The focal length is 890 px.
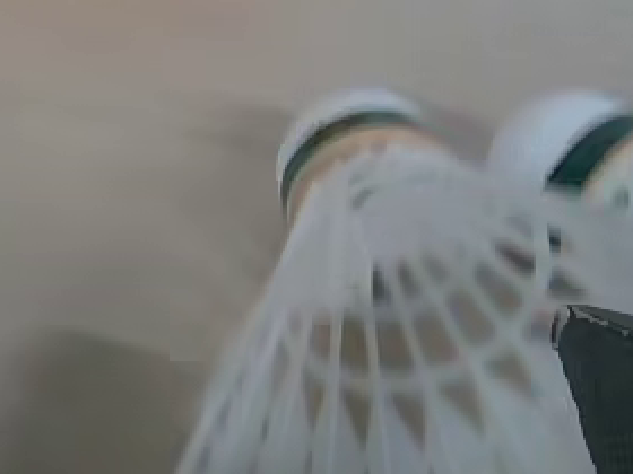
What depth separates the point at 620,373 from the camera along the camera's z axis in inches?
3.59

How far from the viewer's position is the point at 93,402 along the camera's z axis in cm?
10.5

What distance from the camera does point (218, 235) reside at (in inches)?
5.03

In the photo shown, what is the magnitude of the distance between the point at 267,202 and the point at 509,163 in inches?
1.41

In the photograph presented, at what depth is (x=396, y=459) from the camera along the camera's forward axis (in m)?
0.110

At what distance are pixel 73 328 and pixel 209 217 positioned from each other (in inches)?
1.10

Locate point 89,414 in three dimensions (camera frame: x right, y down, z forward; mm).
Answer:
(-27, 21, 104)

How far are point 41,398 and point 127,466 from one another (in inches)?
0.51

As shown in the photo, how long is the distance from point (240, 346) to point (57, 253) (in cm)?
2.8

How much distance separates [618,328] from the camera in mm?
92

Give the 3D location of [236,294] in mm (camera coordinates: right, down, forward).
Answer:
(-11, 8, 124)

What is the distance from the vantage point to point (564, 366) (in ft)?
0.343

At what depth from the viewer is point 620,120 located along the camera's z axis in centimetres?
14.5

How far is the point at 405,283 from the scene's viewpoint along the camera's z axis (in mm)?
119

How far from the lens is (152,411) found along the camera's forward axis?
0.352 feet

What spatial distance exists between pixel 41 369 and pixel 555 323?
6.2 cm

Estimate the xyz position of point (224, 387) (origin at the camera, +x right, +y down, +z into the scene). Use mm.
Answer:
(-12, 19, 113)

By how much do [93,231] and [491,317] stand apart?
54 mm
